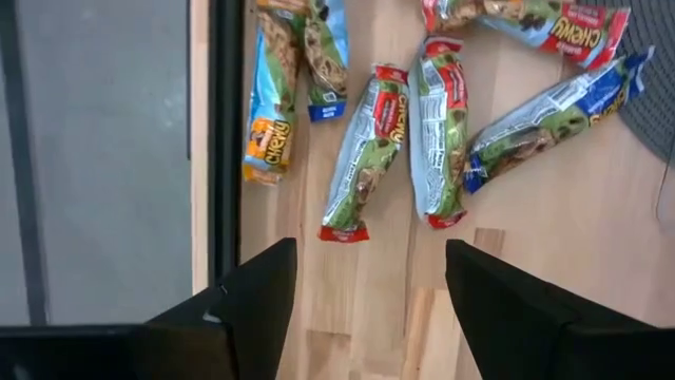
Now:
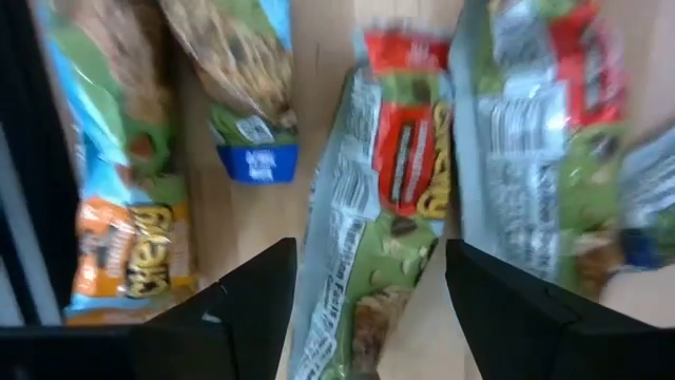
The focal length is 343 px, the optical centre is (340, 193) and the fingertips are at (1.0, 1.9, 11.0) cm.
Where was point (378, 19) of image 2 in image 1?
[381, 62]
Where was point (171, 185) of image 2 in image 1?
[291, 116]
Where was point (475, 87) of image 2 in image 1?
[419, 93]
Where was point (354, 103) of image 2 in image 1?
[369, 92]
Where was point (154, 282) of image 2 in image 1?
[275, 157]
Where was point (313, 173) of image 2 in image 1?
[348, 122]
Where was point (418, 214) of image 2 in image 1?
[390, 139]
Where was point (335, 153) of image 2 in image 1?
[359, 112]
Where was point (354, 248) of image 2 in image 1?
[362, 149]
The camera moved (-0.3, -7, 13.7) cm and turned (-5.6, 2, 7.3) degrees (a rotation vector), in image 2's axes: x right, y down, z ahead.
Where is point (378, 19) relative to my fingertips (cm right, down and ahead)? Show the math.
Same point in image 1: (381, 62)
Lens distortion: small, but the point shifts too little to triangulate reliably
Depth ≈ 9.9 cm
Right of the camera = (x − centre x) × depth ÷ focal length = (378 − 340) × 9.9 ÷ 343 = 1.1 cm
Down from the camera = (y − centre y) × depth ÷ focal length = (19 − 193) × 9.9 ÷ 343 = -5.0 cm
From the fingertips = (right, down, depth) − fingertips = (1.1, -5.0, 9.9) − (1.0, 1.9, 11.0) = (0.1, -6.9, -1.1) cm
Between the fingers? no
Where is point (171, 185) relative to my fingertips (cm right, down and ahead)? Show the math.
Same point in image 1: (291, 116)
Lens distortion: small
With the camera's turn undone = (291, 116) rotated by (5.6, -2, -7.3) degrees = (265, 87)
Disparity in y = 87 − 185 = -98 px
Pixels from centre = 87 − 193 = -106 px
Depth = (focal length × move down − pixels from centre × move ahead) ÷ disparity = (343 × (-7) − (-106) × 13.7) ÷ (-98) = (-2401 − (-1452.2)) ÷ (-98) = -948.8 ÷ (-98) = 9.7 cm
Right of the camera = (x − centre x) × depth ÷ focal length = (171 − 340) × 9.7 ÷ 343 = -4.8 cm
Down from the camera = (y − centre y) × depth ÷ focal length = (185 − 193) × 9.7 ÷ 343 = -0.2 cm
From the fingertips = (right, down, depth) − fingertips = (-4.8, -0.2, 9.7) − (1.0, 1.9, 11.0) = (-5.8, -2.1, -1.3) cm
Between the fingers? no
